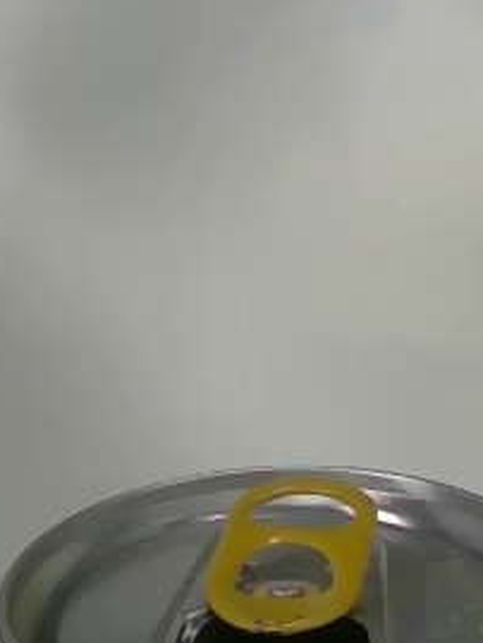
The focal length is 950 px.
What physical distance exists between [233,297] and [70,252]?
107mm

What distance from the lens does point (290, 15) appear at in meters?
0.547

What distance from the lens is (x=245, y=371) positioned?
1.555 feet

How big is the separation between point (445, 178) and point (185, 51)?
0.588 feet

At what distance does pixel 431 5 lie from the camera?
51.4cm

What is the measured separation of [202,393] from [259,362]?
0.109 ft

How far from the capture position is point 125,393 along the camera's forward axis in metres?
0.494

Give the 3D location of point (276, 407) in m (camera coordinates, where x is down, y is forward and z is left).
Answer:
(0.043, 0.459, -0.017)

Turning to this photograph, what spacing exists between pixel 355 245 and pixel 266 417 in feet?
0.317

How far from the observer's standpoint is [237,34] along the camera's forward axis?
55.7 cm

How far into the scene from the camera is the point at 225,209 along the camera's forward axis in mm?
516

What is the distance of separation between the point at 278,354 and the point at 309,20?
0.628ft

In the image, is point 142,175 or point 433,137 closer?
point 433,137

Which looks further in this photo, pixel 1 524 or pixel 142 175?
pixel 142 175

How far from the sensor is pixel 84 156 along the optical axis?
1.857 feet

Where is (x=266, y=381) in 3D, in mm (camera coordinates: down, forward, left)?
(30, 467, -12)

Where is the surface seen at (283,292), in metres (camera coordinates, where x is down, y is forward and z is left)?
(-0.013, 0.483, -0.021)

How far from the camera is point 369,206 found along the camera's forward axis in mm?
484

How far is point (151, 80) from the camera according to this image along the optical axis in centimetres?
56.8
